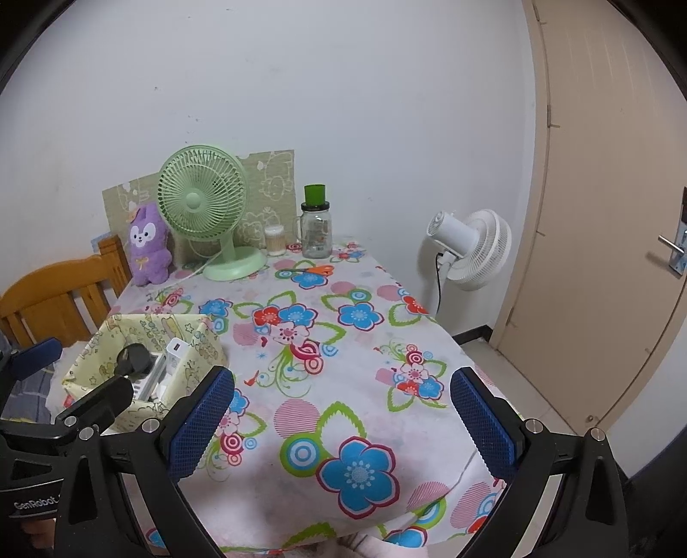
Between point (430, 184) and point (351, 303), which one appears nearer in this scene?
point (351, 303)

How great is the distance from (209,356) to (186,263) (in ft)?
1.664

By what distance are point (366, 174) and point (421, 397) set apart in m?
0.656

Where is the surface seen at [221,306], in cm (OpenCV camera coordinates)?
(-24.0, 2.5, 49.1)

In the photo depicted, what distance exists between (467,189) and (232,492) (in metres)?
1.082

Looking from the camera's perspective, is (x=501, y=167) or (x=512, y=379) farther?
(x=512, y=379)

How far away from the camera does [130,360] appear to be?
278 mm

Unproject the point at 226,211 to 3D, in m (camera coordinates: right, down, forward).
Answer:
(-0.231, -0.164, 0.476)

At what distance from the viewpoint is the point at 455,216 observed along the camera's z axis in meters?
0.921

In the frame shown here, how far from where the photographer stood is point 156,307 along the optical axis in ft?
1.584

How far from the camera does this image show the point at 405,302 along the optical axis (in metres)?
0.502

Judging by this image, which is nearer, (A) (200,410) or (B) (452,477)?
(A) (200,410)

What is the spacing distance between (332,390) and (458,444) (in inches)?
6.87

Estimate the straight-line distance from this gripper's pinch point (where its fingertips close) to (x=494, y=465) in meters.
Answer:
0.085

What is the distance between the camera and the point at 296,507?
194 mm

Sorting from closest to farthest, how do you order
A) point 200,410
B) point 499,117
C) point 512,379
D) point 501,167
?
point 200,410 → point 499,117 → point 501,167 → point 512,379

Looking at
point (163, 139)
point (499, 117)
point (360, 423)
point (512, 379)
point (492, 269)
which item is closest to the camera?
point (360, 423)

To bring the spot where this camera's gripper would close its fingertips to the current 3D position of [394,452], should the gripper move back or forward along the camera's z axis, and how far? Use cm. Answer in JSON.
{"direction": "forward", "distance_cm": 12.1}

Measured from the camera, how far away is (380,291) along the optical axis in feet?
1.763

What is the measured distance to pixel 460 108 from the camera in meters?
0.692

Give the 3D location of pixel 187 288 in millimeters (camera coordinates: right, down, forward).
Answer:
(-369, -14, 559)

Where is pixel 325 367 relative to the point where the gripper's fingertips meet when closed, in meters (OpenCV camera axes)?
(-0.024, 0.067, 0.235)

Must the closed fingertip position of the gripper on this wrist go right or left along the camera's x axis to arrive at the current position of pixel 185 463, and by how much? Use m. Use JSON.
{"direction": "left", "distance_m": 0.051}

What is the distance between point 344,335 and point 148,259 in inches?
21.33

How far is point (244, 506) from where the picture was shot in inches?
7.43

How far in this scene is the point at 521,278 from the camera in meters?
1.089

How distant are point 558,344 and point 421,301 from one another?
724 millimetres
